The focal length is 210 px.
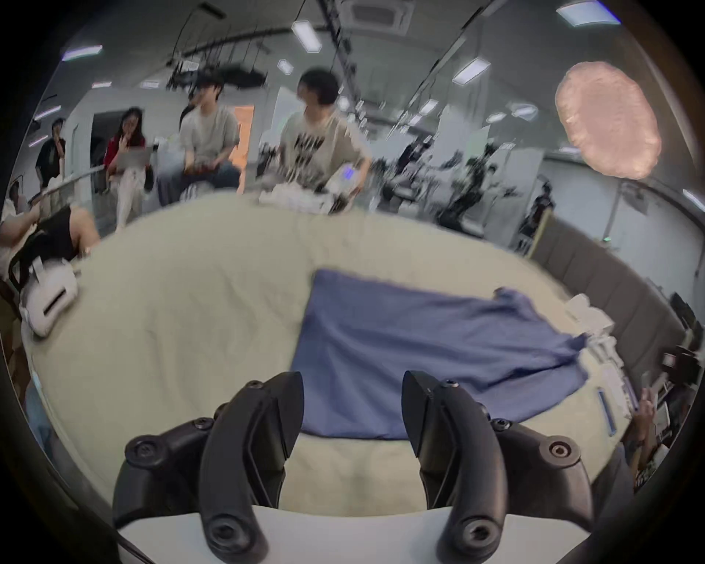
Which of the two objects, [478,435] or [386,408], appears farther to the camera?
[386,408]

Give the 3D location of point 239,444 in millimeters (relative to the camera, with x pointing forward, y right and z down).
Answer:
(47, -37, 52)

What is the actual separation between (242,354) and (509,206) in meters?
3.52

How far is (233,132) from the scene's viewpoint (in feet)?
3.52

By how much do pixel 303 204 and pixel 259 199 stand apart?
0.21m

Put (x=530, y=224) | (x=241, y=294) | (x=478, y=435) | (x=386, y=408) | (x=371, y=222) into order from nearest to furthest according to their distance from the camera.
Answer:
1. (x=478, y=435)
2. (x=386, y=408)
3. (x=241, y=294)
4. (x=371, y=222)
5. (x=530, y=224)

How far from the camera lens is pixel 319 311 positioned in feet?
1.00

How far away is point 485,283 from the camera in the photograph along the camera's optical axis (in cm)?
55.0

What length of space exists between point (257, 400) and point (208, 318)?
23.8 centimetres

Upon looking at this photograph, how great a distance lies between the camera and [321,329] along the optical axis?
27.4cm

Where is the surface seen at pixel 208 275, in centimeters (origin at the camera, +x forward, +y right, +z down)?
(31.9, -26.2, -1.3)

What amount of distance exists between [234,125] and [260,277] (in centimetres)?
149.8

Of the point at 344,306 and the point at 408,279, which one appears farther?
the point at 408,279

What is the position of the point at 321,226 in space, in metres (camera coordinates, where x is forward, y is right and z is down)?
(0.627, -0.100, -0.176)

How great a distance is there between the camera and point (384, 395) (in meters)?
0.20

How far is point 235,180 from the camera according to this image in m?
1.11

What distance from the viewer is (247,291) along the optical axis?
0.31m

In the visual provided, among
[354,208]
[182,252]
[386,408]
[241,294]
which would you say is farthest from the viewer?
[354,208]

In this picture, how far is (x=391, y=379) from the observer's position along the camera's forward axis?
22.3cm

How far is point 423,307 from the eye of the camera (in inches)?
14.54

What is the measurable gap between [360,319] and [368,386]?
0.12 metres

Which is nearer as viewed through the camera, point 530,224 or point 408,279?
point 408,279

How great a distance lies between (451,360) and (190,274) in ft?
1.50
